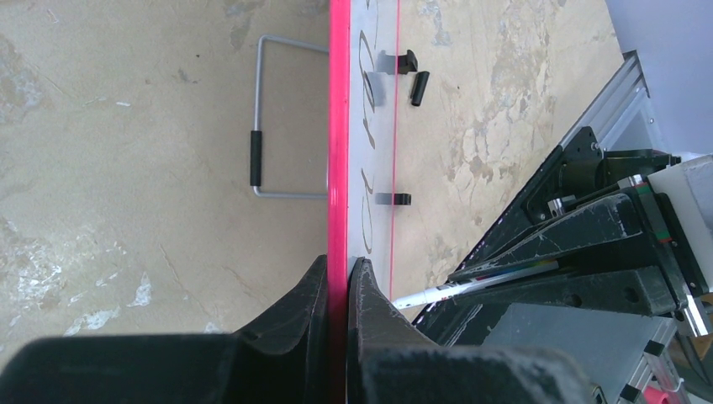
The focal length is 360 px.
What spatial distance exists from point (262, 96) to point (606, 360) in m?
0.78

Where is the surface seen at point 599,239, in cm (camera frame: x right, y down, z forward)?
(12.1, 1.7, 18.2)

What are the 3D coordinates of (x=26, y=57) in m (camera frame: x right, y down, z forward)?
(-0.247, -0.108, 0.263)

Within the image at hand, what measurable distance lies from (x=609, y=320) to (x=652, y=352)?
0.20 metres

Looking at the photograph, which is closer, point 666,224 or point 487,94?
point 666,224

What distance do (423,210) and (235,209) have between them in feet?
0.74

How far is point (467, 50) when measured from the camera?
0.47 meters

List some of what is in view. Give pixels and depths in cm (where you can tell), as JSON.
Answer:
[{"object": "small black cap", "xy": [418, 88], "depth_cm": 42.7}, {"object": "wire stand", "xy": [256, 157]}]

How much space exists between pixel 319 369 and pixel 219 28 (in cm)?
33.3

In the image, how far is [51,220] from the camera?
27.6 centimetres

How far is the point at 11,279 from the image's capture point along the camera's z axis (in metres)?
0.27

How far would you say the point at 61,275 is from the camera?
281mm

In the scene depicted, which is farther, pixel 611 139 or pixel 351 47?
pixel 611 139

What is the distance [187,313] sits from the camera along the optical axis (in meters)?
0.33

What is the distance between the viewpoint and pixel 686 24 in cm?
58.3

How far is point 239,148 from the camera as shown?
33.9 cm

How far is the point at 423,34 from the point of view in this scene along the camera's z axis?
0.43 meters

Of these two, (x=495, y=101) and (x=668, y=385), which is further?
(x=668, y=385)
